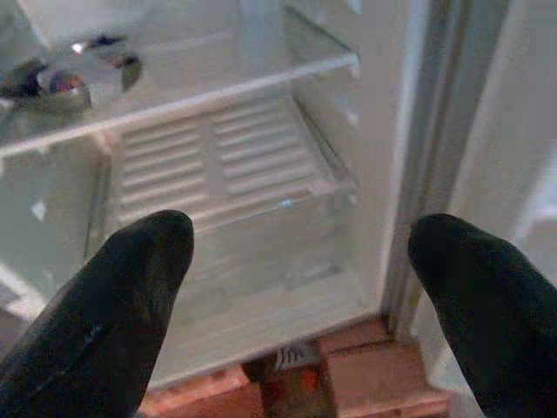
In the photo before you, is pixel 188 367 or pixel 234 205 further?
pixel 188 367

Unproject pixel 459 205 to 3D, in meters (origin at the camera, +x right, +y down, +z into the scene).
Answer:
(0.151, -0.003, 0.299)

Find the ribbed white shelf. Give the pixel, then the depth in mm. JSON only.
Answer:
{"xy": [218, 157], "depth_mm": 522}

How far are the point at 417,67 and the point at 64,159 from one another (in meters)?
0.45

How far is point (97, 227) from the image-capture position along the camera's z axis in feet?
1.55

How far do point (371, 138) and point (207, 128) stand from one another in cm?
28.7

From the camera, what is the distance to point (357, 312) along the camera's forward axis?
61.4 cm

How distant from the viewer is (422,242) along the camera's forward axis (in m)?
0.09

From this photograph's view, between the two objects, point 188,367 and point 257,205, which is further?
point 188,367

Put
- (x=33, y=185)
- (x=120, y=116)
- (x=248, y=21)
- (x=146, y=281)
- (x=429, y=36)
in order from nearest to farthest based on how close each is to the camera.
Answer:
(x=146, y=281), (x=429, y=36), (x=120, y=116), (x=33, y=185), (x=248, y=21)

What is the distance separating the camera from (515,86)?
20.7cm

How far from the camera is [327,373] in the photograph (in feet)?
2.00

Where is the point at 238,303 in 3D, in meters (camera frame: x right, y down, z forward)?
(-0.078, 0.169, 0.639)

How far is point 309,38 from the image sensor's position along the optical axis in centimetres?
40.9

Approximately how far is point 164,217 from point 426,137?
0.29 meters

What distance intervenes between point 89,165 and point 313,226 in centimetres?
36.0

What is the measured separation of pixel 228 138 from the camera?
55.0 cm

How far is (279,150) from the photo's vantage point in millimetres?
522
